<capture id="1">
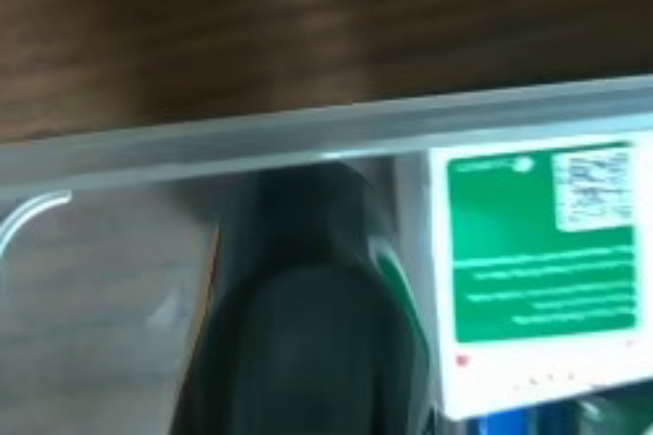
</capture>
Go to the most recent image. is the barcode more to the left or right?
right
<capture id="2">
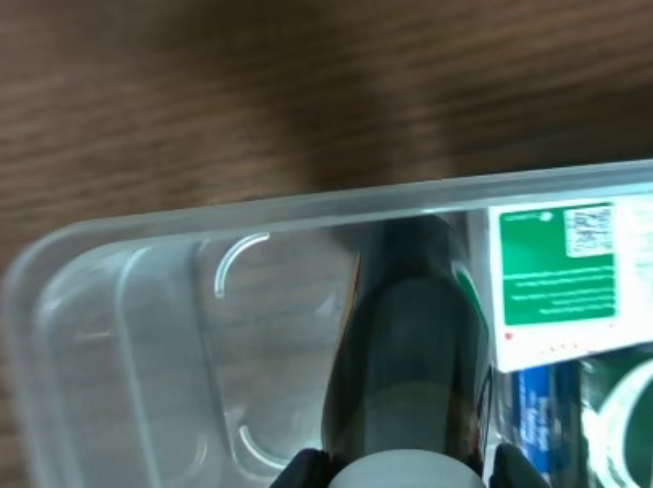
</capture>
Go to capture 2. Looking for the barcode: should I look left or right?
right
